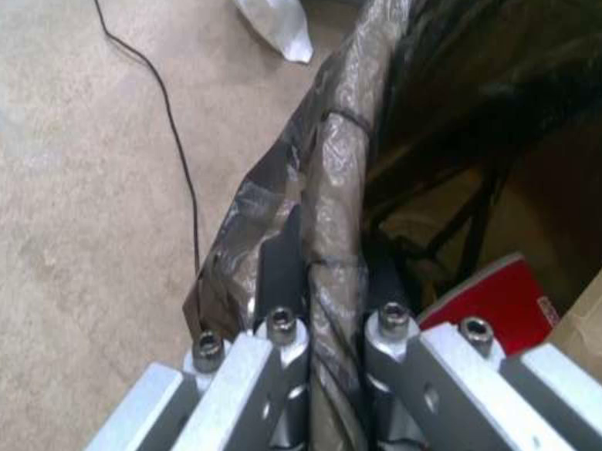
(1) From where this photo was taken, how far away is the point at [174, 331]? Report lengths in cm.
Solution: 53.7 centimetres
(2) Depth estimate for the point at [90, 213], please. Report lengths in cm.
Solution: 63.5 centimetres
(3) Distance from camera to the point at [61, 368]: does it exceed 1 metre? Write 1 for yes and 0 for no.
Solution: 0
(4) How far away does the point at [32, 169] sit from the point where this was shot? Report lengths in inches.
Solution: 27.0 inches
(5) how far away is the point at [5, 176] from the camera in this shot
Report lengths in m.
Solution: 0.680 metres
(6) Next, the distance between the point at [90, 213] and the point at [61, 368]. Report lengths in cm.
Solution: 20.8 centimetres
